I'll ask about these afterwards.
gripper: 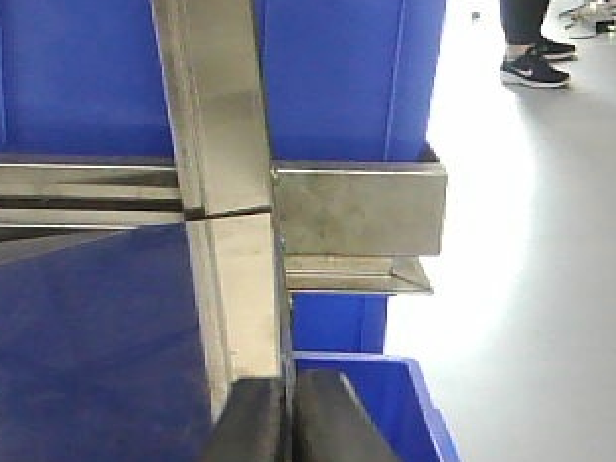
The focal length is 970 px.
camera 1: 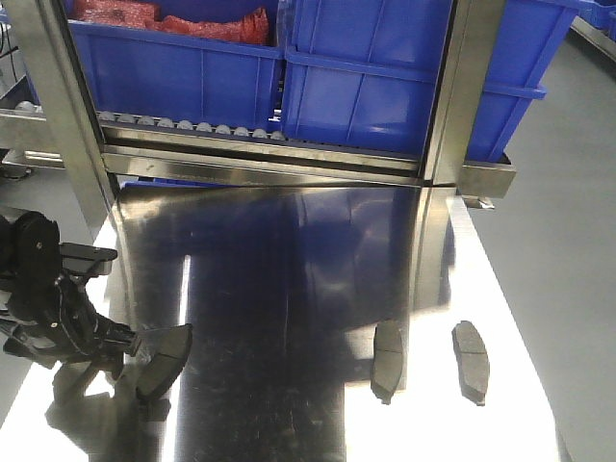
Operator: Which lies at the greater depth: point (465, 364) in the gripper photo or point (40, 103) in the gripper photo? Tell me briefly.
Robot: Point (465, 364) in the gripper photo, I'd say.
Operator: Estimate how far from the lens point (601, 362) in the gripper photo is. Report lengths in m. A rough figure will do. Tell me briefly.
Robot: About 2.0 m from the camera.
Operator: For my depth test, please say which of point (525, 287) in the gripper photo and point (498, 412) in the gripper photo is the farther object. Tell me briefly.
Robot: It's point (525, 287) in the gripper photo.
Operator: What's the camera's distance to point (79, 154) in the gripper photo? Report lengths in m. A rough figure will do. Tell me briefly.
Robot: Point (79, 154) in the gripper photo sits about 0.7 m away.
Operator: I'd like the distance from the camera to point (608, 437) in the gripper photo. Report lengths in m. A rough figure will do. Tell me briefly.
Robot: About 1.8 m.
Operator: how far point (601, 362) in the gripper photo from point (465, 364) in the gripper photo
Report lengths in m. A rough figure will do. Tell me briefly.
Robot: About 0.3 m, straight-line.
